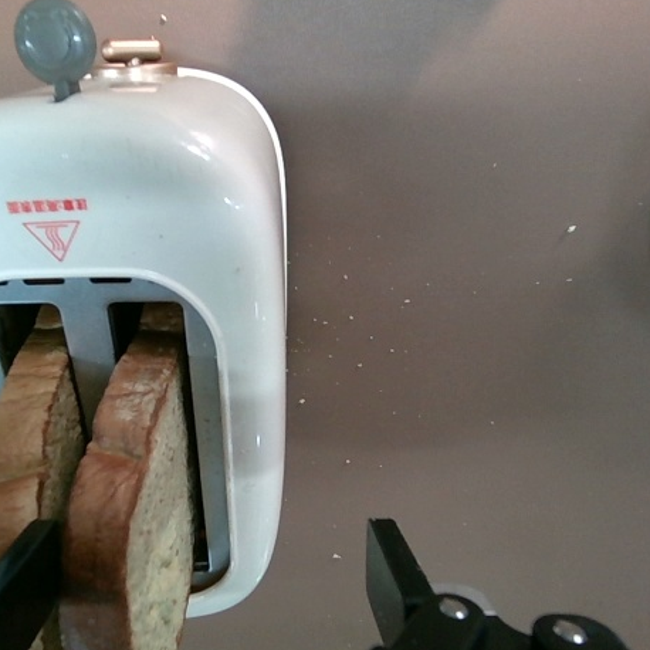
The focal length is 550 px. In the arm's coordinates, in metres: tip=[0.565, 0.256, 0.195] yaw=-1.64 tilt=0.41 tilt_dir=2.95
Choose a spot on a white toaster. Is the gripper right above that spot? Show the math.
White toaster: at (114, 197)
Where the gripper would land: (226, 446)
Gap right in the picture ≈ -0.029 m
Gap up in the picture ≈ 0.090 m
Picture right, in the arm's axes = (cos(yaw), sin(yaw)) = (cos(-1.64), sin(-1.64)) = (-0.069, -0.998)
Picture up, in the arm's axes = (-sin(yaw), cos(yaw)) = (0.998, -0.069)
Move = gap right × picture right + gap up × picture up = -0.029 × (-0.069, -0.998) + 0.090 × (0.998, -0.069) = (0.092, 0.023) m
Target = tip + move = (0.565, 0.256) + (0.092, 0.023) = (0.657, 0.279) m
Length of the move = √(0.092² + 0.023²) = 0.095 m
Lined up (within 0.02 m)? 0.095 ≥ 0.02, so no
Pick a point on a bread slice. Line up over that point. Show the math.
Bread slice: at (127, 542)
Where the gripper would land: (226, 446)
Gap right in the picture ≈ -0.020 m
Gap up in the picture ≈ 0.016 m (measured in the arm's xy plane; from this camera angle, the point appears below the landing spot)
Picture right, in the arm's axes = (cos(yaw), sin(yaw)) = (cos(-1.64), sin(-1.64)) = (-0.069, -0.998)
Picture up, in the arm's axes = (-sin(yaw), cos(yaw)) = (0.998, -0.069)
Move = gap right × picture right + gap up × picture up = -0.020 × (-0.069, -0.998) + 0.016 × (0.998, -0.069) = (0.017, 0.019) m
Target = tip + move = (0.565, 0.256) + (0.017, 0.019) = (0.582, 0.275) m
Length of the move = √(0.017² + 0.019²) = 0.025 m
Lined up before moving (within 0.02 m)? 0.025 ≥ 0.02, so no
